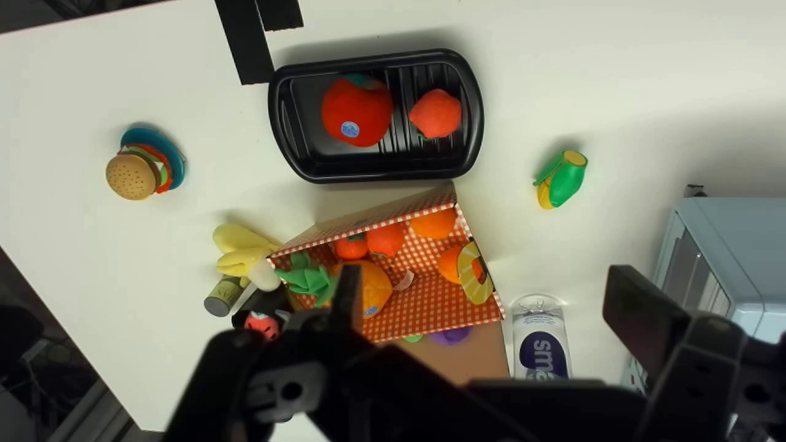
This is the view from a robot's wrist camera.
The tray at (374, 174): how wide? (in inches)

5.9 in

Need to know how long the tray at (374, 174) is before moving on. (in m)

0.264 m

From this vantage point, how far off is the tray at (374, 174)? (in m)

0.567 m

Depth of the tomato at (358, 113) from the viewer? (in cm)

47.8 cm

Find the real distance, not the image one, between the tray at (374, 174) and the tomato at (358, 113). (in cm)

10.6 cm

